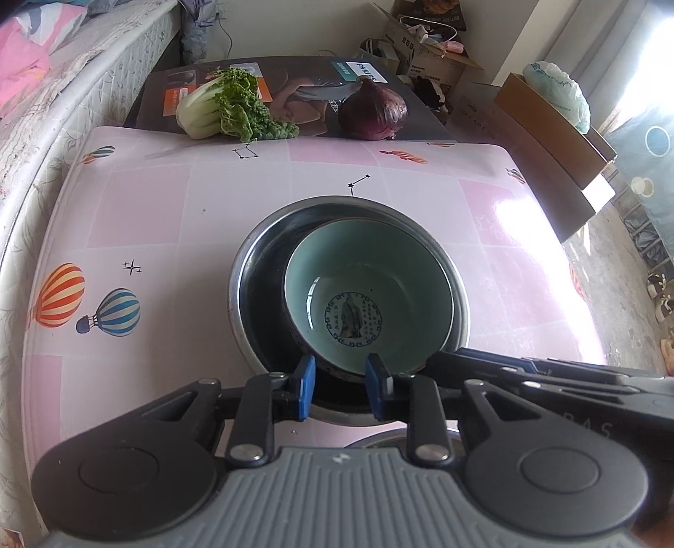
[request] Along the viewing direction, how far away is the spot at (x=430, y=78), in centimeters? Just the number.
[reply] 123.7
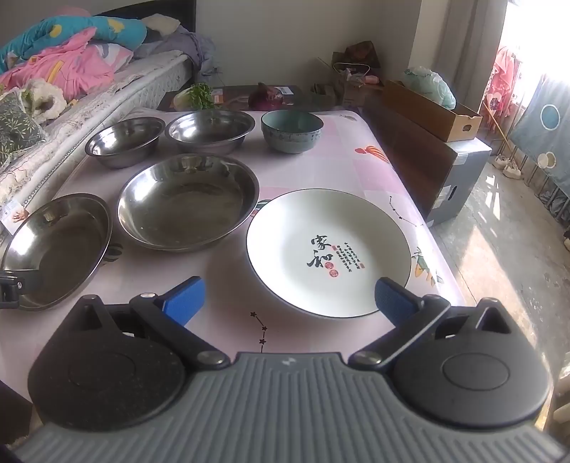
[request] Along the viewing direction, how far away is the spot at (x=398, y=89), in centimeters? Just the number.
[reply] 96.9
